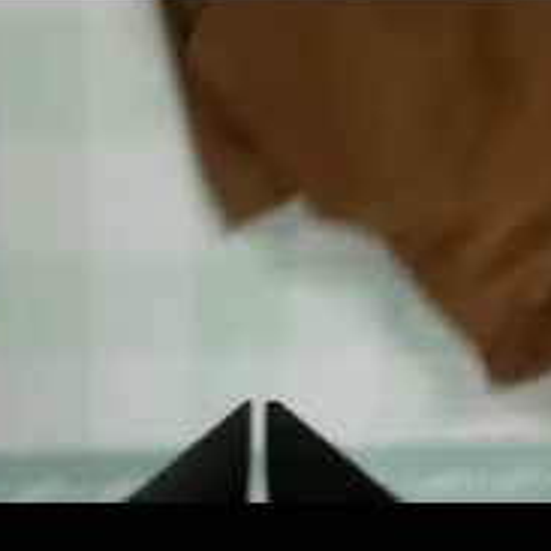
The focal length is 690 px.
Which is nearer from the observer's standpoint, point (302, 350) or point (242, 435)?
point (242, 435)

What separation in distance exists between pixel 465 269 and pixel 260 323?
0.089 m

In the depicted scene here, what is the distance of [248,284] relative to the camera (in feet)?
0.953

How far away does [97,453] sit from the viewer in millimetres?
300

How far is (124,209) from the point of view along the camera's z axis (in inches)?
10.85

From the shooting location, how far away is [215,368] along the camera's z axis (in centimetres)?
29.8

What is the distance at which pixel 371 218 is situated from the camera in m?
0.279

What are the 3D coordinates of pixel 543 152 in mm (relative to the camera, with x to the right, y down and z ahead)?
(108, -50, 284)

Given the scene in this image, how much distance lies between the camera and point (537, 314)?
301 mm

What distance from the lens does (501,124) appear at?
0.280m

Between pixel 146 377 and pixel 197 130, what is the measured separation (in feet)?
0.352

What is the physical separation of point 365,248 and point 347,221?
0.064 feet

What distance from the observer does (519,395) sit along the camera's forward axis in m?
0.320

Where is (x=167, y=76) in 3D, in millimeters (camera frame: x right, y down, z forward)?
(-41, -76, 264)

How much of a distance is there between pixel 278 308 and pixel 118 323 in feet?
0.222

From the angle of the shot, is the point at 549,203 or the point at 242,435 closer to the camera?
the point at 242,435

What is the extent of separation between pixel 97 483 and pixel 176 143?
0.504 feet

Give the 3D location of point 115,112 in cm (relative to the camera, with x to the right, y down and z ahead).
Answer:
(-6.1, -6.3, 26.5)

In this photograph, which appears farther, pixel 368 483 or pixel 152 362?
pixel 152 362

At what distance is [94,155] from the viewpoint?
0.268 meters

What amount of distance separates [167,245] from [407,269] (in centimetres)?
10.1
